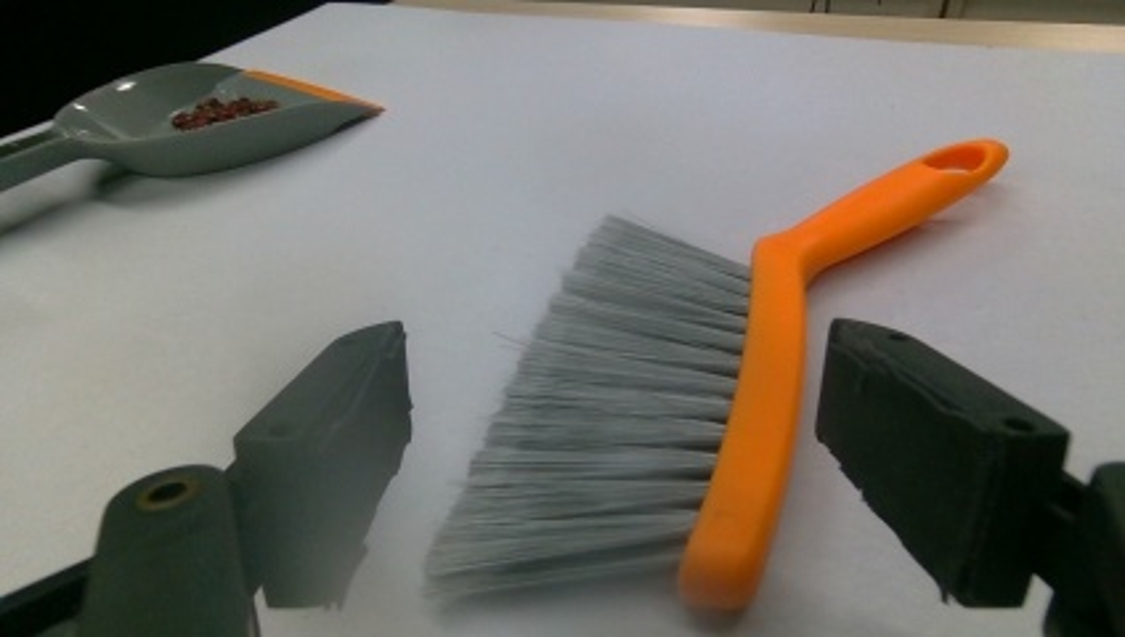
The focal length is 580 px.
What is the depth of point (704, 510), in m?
0.12
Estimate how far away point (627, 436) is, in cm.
15.9
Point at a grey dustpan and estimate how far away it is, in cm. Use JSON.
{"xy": [110, 126], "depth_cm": 39.4}
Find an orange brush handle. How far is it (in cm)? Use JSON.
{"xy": [895, 203], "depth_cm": 19.6}
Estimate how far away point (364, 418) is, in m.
0.08
